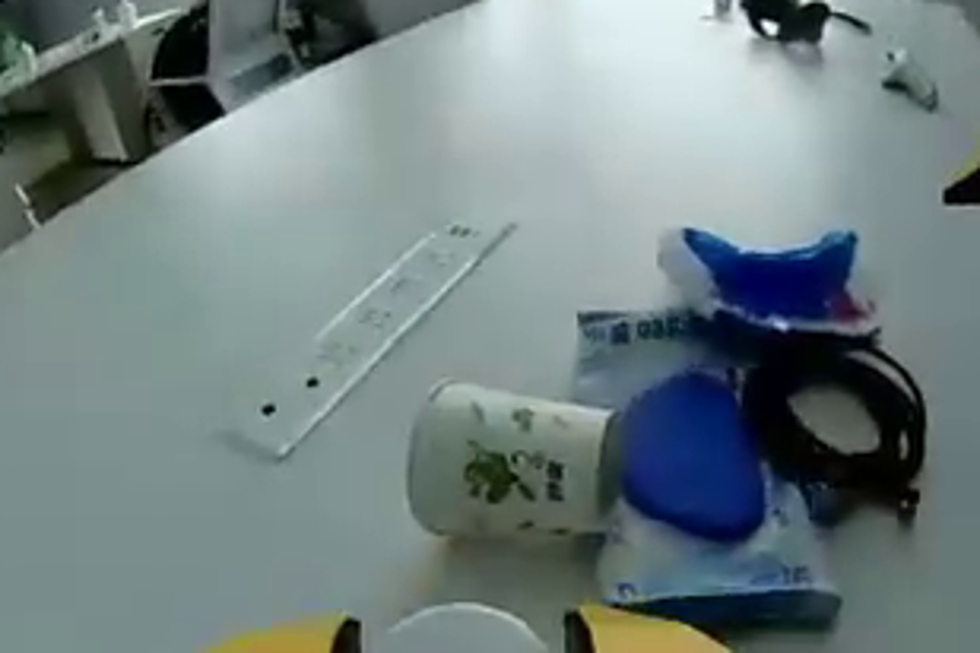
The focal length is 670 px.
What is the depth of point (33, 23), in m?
4.37
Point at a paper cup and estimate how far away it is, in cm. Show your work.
Location: (505, 467)
Opposite edges: (411, 454), (617, 472)
Span in pixels = √((617 - 411)² + (472 - 454)²) = 207 px
True span ≈ 8.7 cm
Depth = focal length × true span / span in pixels = 670 × 8.7 / 207 = 28.2 cm
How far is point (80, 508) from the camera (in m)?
0.37
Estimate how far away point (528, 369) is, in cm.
40.9
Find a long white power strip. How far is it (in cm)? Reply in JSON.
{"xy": [280, 413], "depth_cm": 41.1}
